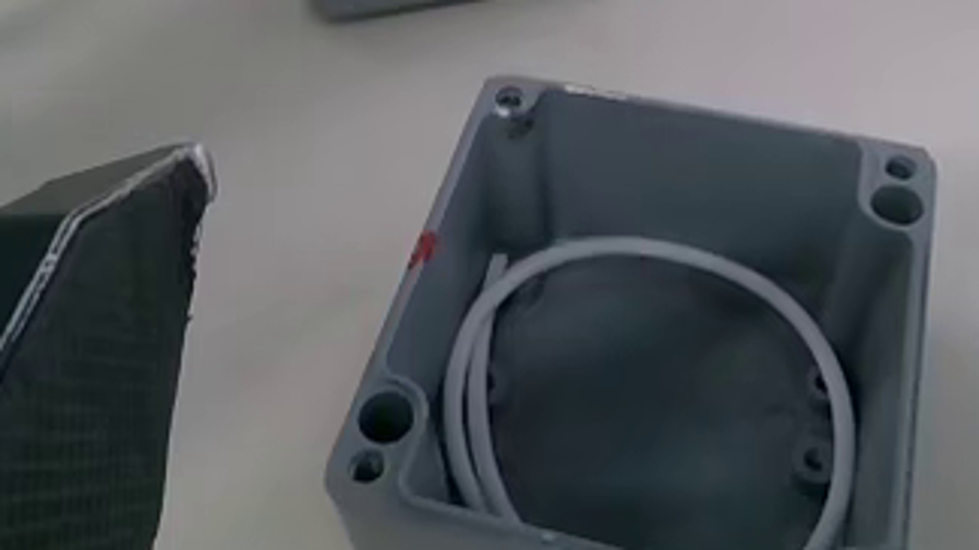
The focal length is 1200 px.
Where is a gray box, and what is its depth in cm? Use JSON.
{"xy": [660, 412], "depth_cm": 18.9}
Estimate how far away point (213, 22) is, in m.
0.266
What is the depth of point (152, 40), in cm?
26.3
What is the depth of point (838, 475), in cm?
15.6
